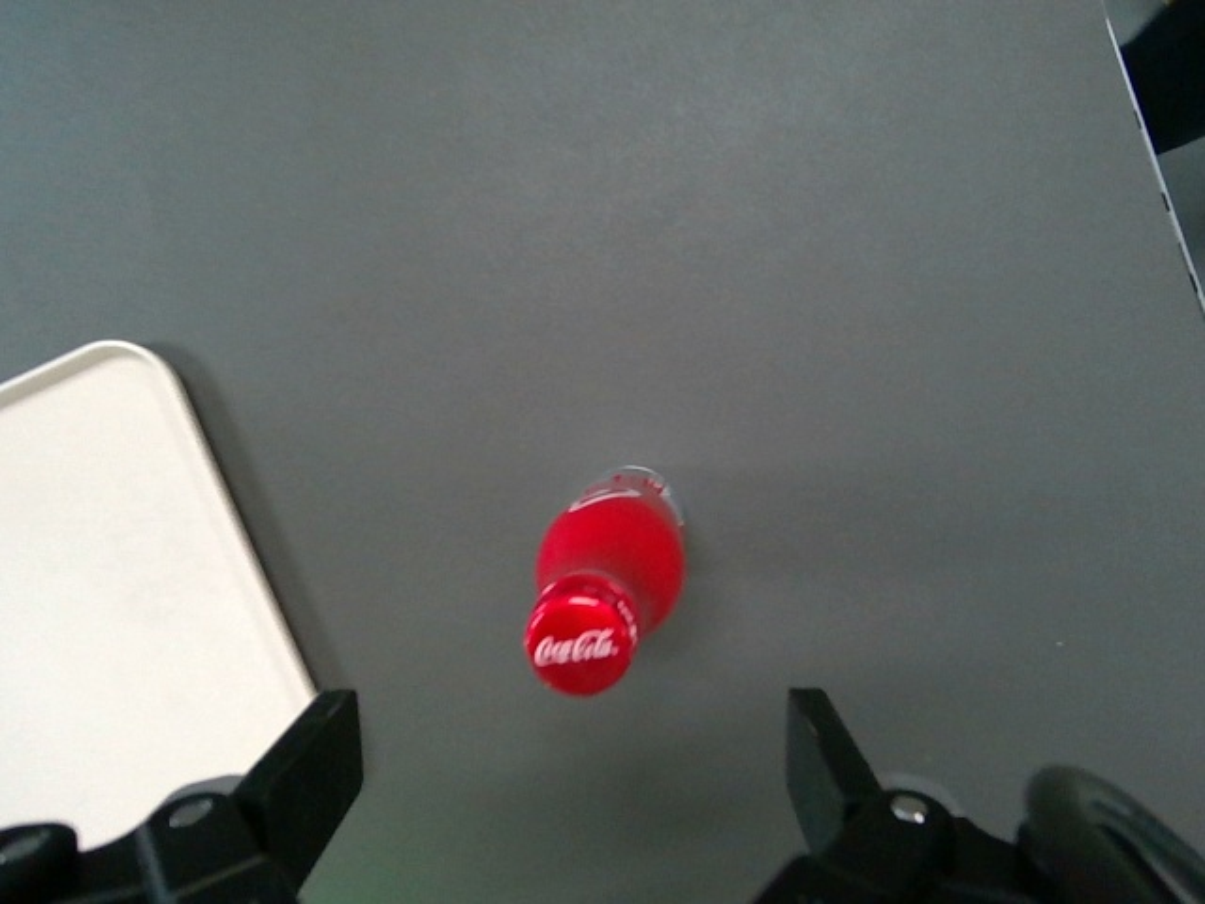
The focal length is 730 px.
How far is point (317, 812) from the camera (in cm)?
12.2
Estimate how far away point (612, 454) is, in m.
0.356
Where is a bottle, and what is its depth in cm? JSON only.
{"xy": [612, 554], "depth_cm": 22.3}
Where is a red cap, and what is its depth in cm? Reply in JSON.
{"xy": [584, 631], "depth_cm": 17.7}
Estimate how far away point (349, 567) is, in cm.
36.9
